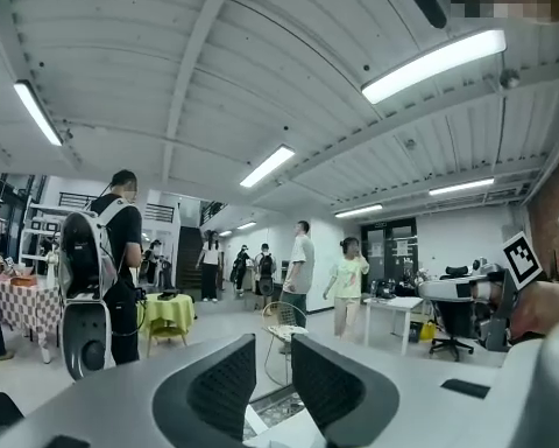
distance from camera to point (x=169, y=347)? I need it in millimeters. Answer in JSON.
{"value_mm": 1696}

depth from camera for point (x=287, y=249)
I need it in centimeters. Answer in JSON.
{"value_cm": 486.1}

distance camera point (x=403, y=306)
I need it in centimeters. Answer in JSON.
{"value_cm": 159.0}

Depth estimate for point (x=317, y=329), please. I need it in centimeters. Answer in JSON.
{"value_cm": 282.1}

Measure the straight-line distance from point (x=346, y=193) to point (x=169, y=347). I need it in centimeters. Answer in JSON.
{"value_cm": 444.3}

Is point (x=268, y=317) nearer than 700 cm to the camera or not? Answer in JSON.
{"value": true}

